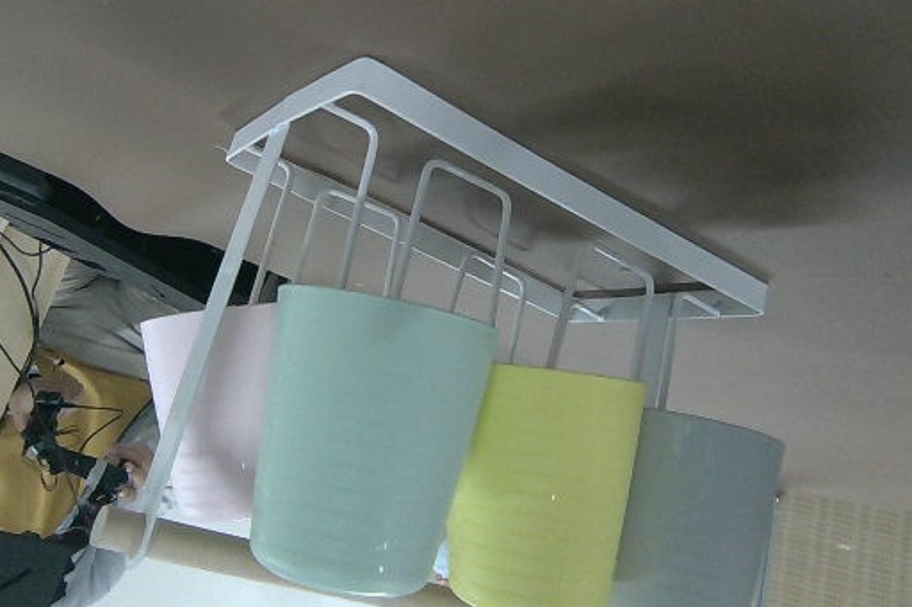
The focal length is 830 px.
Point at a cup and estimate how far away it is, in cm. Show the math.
Position in the image: (376, 388)
Edge pixels: (265, 427), (459, 462)
Apparent size = √((459 - 265)² + (462 - 427)²) = 197 px
Physical size ≈ 6.1 cm
Distance = focal length · physical size / apparent size = 830 · 6.1 / 197 = 25.7 cm
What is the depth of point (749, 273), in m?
0.377
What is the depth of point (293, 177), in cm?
39.8
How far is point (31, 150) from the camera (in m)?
0.530
